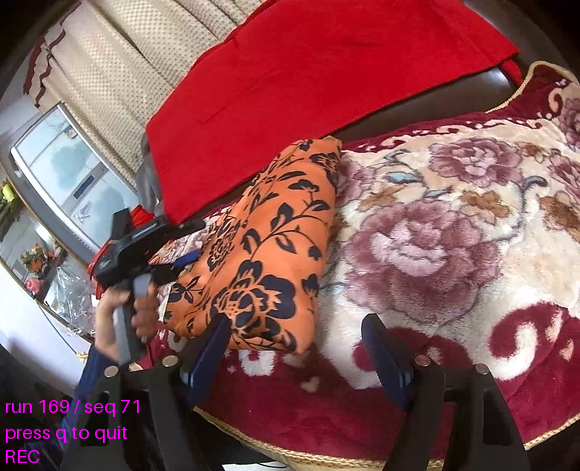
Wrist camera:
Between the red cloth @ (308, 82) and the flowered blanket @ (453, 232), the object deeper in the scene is the red cloth.
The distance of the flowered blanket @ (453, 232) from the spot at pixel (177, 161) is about 829 mm.
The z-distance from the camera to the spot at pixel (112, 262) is 214 mm.
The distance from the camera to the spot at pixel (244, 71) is 458 mm.
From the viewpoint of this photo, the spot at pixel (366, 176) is 280 mm away.
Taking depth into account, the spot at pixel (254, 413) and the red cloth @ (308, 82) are 591 mm apart.
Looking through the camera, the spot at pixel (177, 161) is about 679 mm away.
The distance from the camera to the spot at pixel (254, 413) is 155 mm.
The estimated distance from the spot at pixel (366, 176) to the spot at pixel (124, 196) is 1447 mm.
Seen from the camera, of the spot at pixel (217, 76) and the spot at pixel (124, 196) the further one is the spot at pixel (124, 196).
